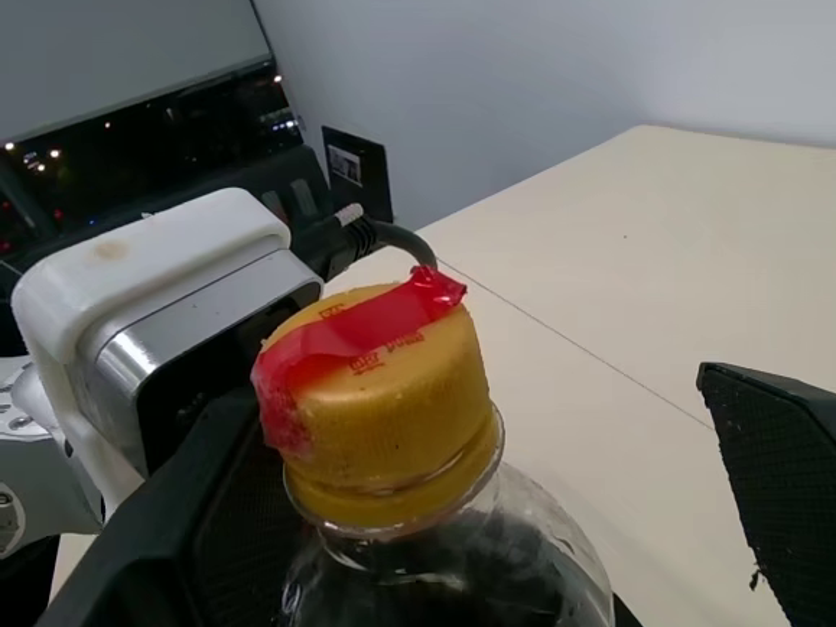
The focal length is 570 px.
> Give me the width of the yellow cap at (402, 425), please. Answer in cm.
2.8 cm
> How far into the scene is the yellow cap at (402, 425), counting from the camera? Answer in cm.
6.5 cm
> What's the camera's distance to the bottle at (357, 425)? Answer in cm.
6.4 cm
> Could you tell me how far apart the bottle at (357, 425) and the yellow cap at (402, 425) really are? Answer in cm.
0.5 cm
